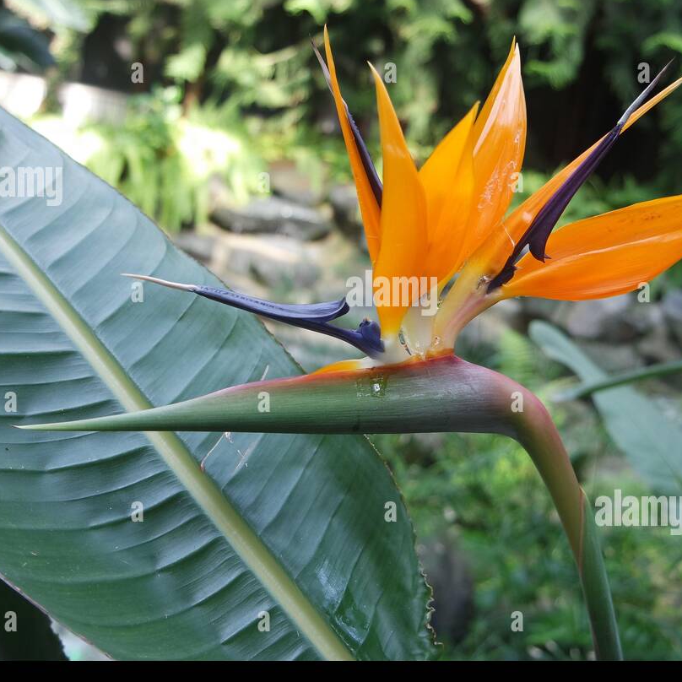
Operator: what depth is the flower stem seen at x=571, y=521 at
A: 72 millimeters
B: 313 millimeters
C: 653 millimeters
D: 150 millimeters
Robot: B
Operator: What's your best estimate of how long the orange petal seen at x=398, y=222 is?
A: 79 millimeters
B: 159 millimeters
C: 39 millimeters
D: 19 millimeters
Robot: A
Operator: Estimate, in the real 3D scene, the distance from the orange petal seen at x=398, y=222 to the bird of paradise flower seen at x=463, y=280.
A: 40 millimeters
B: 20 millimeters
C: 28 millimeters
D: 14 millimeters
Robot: A
